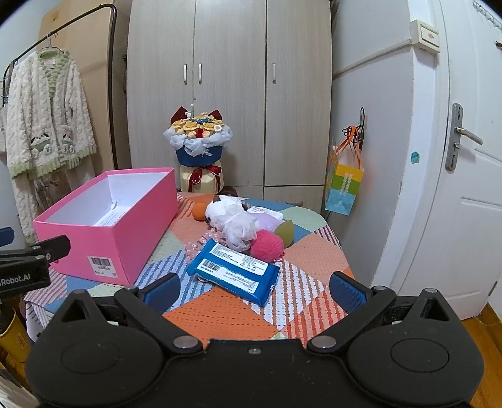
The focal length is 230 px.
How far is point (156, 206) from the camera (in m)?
0.420
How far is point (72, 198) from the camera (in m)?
0.387
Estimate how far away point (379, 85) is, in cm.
64.2
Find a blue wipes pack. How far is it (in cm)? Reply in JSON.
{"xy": [246, 276], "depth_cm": 33.2}
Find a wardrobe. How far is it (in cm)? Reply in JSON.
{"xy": [255, 61], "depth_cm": 93.2}
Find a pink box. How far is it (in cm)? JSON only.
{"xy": [117, 227], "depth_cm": 28.5}
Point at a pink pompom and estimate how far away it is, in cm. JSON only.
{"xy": [267, 248], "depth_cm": 38.0}
